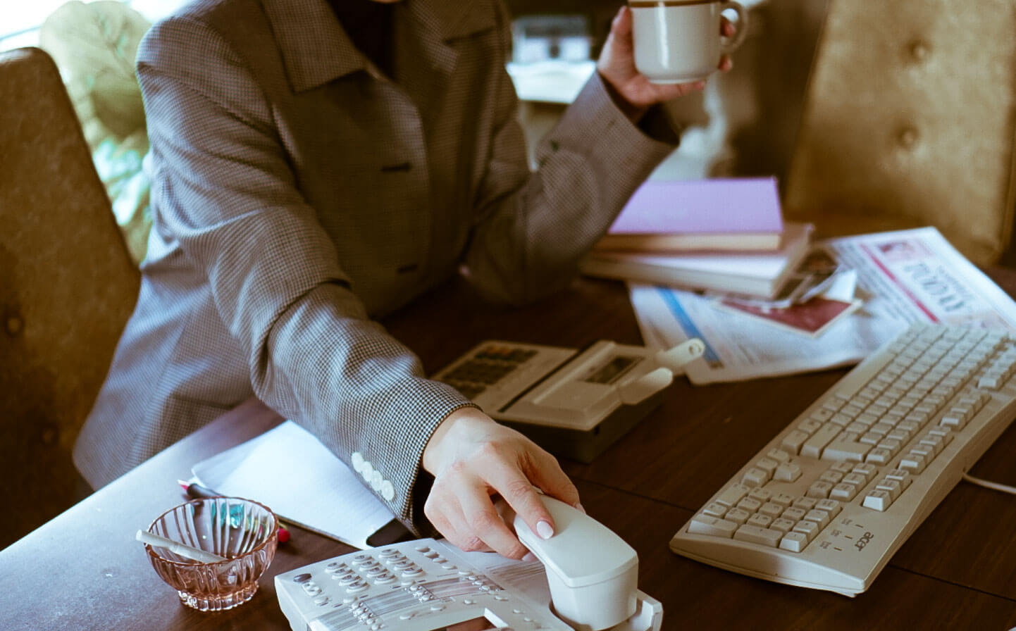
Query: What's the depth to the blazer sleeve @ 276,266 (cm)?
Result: 116.6
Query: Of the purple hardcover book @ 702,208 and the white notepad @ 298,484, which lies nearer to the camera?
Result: white notepad
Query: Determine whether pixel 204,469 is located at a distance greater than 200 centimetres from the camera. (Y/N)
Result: N
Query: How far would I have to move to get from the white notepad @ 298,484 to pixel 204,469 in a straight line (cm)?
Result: 7.8
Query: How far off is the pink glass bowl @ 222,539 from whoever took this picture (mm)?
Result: 1011
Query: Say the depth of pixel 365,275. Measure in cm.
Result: 137.9
